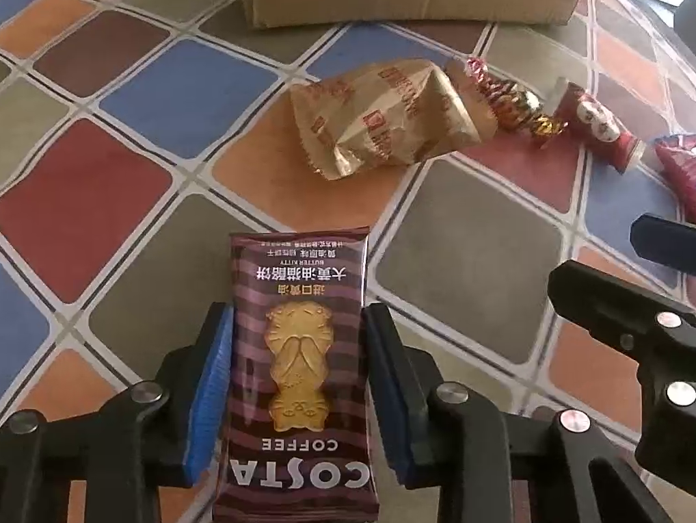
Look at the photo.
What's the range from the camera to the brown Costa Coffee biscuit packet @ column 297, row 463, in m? The camera sees the brown Costa Coffee biscuit packet @ column 297, row 463 at a depth of 0.097m.
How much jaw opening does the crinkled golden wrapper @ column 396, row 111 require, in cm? The real width of the crinkled golden wrapper @ column 396, row 111 is roughly 4.0cm.
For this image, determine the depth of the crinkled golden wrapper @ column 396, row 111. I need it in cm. Along the camera's viewing axis, the crinkled golden wrapper @ column 396, row 111 is 14.2cm out.
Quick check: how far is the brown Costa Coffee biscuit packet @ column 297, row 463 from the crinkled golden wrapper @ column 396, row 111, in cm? The distance from the brown Costa Coffee biscuit packet @ column 297, row 463 to the crinkled golden wrapper @ column 396, row 111 is 11.6cm.
